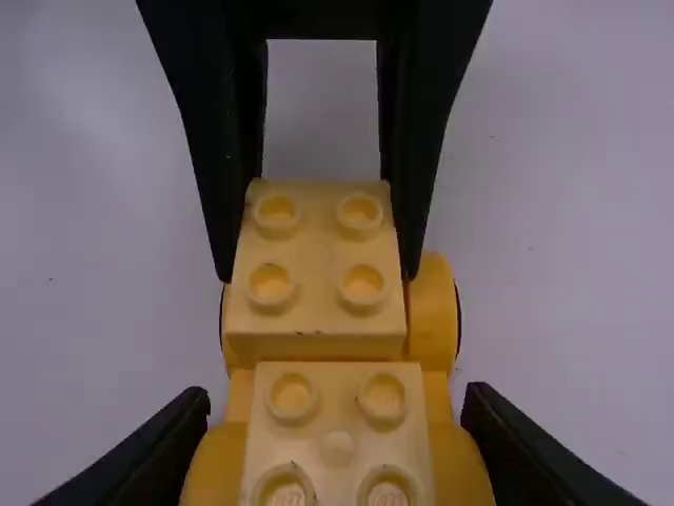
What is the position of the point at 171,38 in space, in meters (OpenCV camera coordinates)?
(-0.030, -0.039, 0.072)

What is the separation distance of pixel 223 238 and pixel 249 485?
47mm

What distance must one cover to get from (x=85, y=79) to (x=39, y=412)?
0.182 m

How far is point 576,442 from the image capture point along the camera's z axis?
108 mm

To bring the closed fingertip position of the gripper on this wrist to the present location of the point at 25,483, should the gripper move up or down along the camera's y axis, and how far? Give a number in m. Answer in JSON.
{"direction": "down", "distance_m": 0.022}

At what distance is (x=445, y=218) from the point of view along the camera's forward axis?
0.157 meters

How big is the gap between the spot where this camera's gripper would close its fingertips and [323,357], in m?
0.022

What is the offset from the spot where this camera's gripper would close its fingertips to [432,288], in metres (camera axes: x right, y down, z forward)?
(0.022, -0.028, 0.004)

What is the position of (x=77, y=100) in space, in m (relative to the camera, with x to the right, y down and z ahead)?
(-0.132, -0.080, 0.207)

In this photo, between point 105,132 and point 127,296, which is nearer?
point 127,296

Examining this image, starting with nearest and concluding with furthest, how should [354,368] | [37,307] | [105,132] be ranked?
[354,368], [37,307], [105,132]

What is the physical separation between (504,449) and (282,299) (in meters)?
0.047

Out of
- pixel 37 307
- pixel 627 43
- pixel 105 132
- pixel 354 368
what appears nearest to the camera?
pixel 354 368

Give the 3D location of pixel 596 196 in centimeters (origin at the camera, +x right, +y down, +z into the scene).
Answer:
(10.3, -2.5, 16.4)

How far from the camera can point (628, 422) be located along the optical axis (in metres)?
0.111

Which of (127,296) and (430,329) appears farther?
(127,296)

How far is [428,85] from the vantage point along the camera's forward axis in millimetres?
77

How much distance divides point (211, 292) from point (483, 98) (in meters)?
0.163

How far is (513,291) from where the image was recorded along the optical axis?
0.137 meters

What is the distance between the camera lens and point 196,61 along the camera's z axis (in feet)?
0.243

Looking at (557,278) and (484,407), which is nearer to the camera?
(484,407)

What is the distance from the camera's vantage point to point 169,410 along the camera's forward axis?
0.079m

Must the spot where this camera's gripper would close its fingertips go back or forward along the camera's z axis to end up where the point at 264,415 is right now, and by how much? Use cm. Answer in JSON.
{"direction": "back", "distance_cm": 2.3}

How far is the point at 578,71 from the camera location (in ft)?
0.732

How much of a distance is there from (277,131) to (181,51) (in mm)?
119

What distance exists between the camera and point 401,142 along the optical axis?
8.3 centimetres
